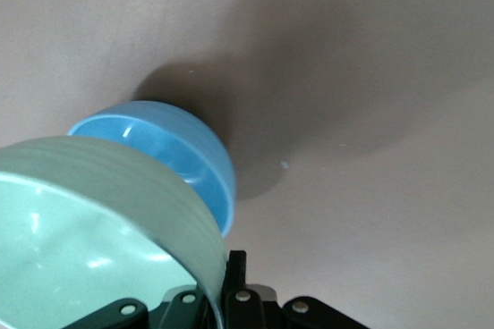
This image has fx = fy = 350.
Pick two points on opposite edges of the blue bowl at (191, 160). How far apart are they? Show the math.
Actual span: about 10.1 cm
Opposite edges: (106, 108), (234, 192)
Apparent span = sqrt((234 - 106)^2 + (192 - 108)^2) = 153 px
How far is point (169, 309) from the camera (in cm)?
11.1
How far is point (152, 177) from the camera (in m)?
0.122
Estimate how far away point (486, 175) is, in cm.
23.1
